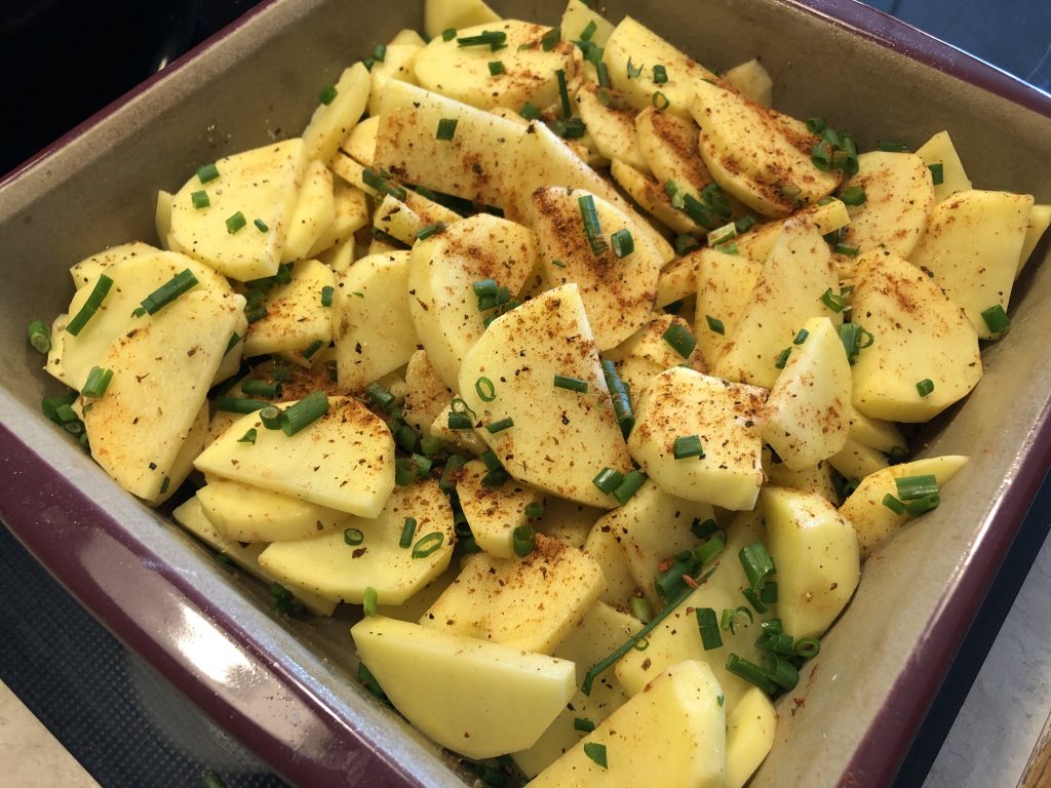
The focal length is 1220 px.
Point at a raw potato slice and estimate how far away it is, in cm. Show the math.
Position in the image: (481, 155)
Edges: (381, 120), (673, 252)
Apparent size = √((673 - 381)² + (252 - 120)²) = 320 px
Real size ≈ 8.0 cm
Distance from the camera = focal length · real size / apparent size = 1220 · 8.0 / 320 = 30.5 cm
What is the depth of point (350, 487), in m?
0.261
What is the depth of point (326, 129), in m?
0.322
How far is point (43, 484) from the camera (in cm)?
25.0
